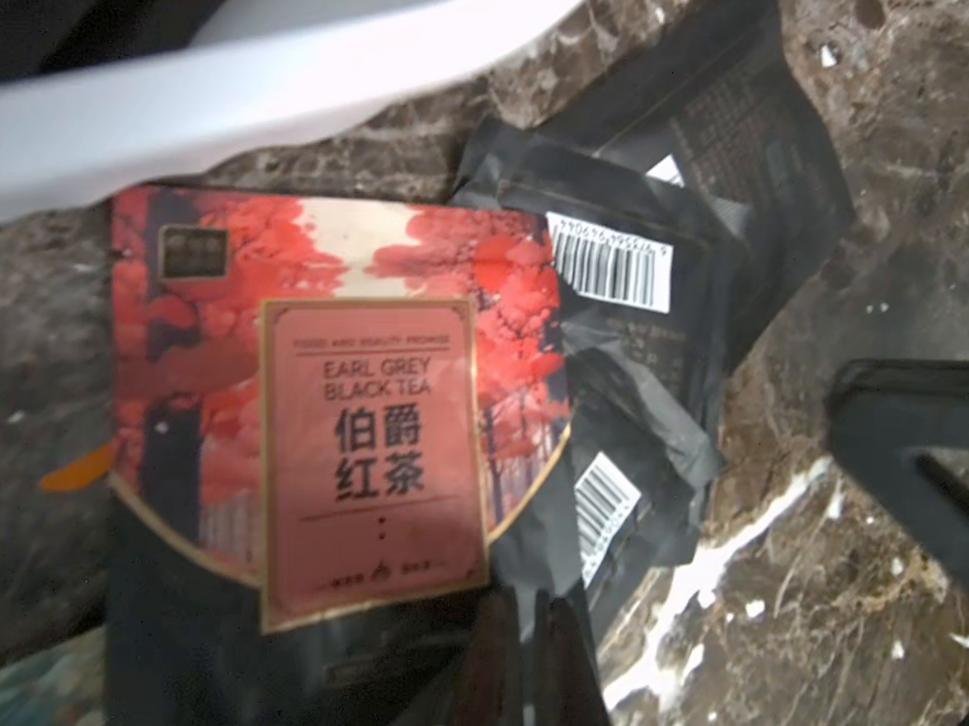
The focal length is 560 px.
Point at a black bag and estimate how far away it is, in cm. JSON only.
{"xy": [703, 114], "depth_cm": 14.6}
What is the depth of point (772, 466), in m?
0.161
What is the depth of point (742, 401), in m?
0.156
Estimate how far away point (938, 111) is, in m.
0.203
